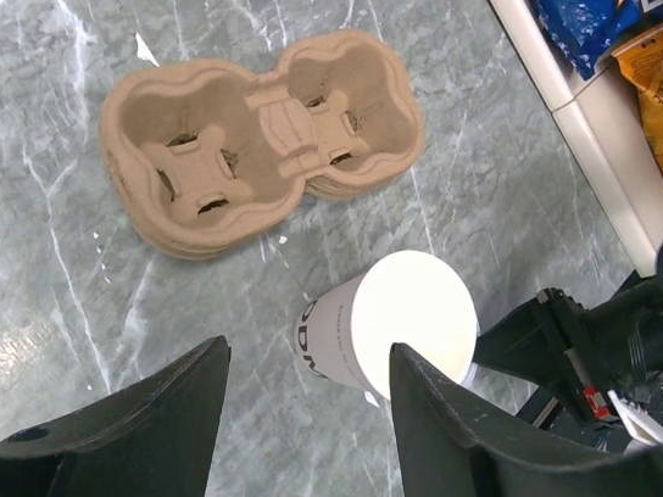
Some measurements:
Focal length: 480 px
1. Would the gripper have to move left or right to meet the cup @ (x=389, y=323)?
right
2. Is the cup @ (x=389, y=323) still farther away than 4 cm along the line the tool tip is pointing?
yes
